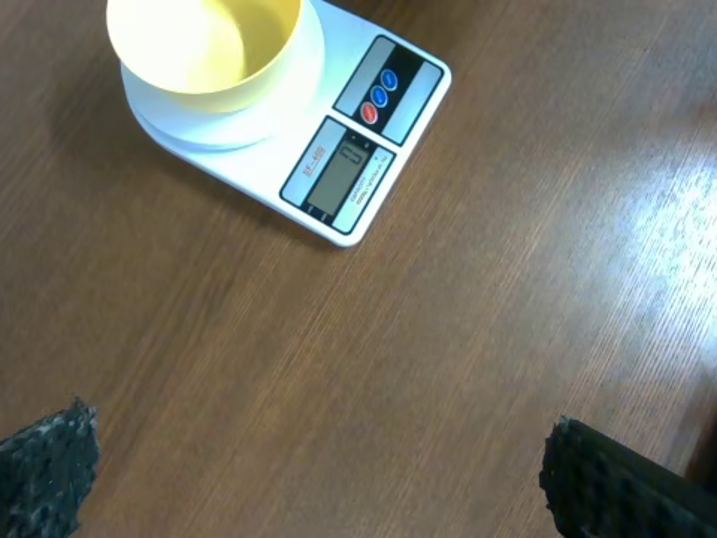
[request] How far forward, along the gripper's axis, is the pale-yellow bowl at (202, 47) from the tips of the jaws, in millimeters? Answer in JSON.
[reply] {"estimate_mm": 293}
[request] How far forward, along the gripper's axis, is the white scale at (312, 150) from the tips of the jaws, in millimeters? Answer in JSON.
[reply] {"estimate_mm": 262}
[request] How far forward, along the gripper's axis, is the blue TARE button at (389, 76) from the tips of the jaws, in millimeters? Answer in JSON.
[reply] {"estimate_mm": 296}
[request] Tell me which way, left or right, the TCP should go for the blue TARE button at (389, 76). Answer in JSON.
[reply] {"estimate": "right"}
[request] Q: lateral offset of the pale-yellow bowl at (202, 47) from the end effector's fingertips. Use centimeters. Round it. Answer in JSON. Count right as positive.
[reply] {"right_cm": -9}
